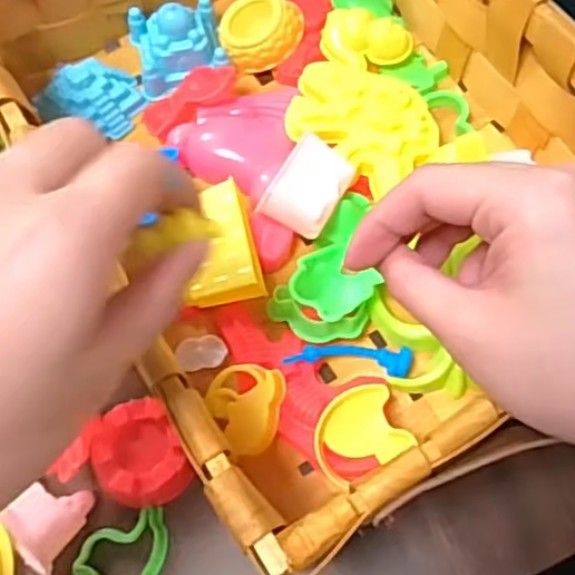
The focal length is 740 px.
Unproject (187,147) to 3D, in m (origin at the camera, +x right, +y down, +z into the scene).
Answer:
(-0.052, -0.075, 0.397)

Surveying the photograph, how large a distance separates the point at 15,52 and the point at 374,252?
0.26 meters

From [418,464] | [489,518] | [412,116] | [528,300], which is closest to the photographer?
[528,300]

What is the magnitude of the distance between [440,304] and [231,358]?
5.42 inches

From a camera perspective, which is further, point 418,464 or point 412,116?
point 412,116

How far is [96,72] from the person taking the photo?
1.344ft

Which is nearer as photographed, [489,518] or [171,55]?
[489,518]

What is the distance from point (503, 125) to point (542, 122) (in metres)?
0.03

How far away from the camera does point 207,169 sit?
40.2 centimetres

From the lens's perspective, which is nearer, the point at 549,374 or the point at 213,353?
the point at 549,374

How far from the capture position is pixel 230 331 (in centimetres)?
35.7

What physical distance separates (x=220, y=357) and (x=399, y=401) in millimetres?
87

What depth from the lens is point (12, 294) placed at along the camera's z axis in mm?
181

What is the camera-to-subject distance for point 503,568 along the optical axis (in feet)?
1.05

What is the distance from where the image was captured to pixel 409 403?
0.35 meters

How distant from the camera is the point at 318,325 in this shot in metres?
0.35

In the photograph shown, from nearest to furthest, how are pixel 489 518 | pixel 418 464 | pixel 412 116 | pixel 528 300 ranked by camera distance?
1. pixel 528 300
2. pixel 418 464
3. pixel 489 518
4. pixel 412 116

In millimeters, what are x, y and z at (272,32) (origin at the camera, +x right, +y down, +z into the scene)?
(-8, -143, 410)

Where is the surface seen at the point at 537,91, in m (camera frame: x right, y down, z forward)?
(0.128, -0.100, 0.362)

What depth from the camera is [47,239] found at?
0.612 ft

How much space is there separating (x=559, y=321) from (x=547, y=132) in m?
0.19

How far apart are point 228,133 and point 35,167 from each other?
0.20 meters

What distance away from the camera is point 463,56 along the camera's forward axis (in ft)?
1.33
